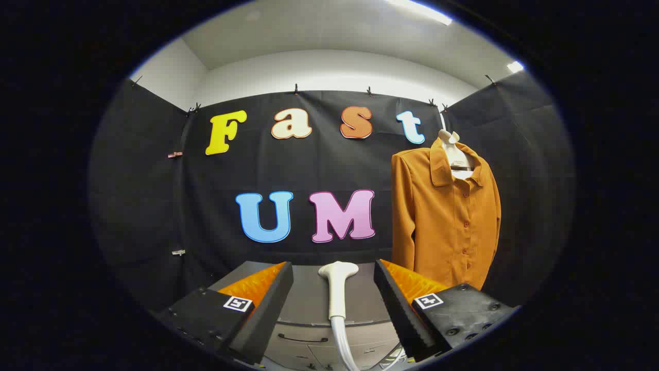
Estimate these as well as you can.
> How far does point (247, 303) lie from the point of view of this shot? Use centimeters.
6.3 cm, roughly.
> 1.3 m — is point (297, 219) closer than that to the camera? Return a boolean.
True
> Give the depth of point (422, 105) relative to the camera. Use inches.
Roughly 41.8 in.
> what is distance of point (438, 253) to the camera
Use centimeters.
Close to 36.0 cm.
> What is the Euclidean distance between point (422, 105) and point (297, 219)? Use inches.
Looks like 53.8 in.
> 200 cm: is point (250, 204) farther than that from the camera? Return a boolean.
False
